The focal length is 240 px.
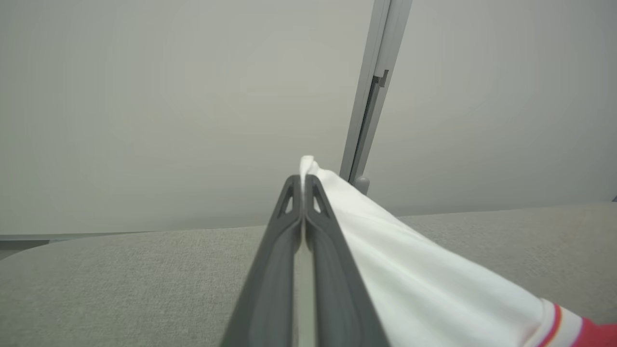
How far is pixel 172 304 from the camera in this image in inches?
7.63

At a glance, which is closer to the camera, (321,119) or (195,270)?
(195,270)

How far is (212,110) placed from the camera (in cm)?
46.9

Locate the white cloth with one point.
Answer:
(415, 270)

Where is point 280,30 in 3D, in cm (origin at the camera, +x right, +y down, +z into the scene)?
(-4.7, -23.6, 40.0)

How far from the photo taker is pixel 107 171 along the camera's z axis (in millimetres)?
525

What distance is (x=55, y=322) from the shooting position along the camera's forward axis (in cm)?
17.2

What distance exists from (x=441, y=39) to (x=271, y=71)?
327 millimetres

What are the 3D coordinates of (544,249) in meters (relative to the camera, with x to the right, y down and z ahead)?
(0.300, 0.105, 0.280)

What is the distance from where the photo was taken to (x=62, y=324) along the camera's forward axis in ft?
0.56

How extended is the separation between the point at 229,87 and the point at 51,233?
0.55 meters

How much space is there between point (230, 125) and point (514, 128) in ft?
2.22

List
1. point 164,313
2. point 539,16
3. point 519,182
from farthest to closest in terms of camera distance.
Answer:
point 519,182, point 539,16, point 164,313

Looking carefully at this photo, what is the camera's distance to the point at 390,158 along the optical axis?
0.59 meters

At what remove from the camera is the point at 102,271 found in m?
0.22

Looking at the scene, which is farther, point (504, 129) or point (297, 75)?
point (504, 129)

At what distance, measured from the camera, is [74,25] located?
36.1 cm

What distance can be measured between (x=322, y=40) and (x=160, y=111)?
34.3 centimetres
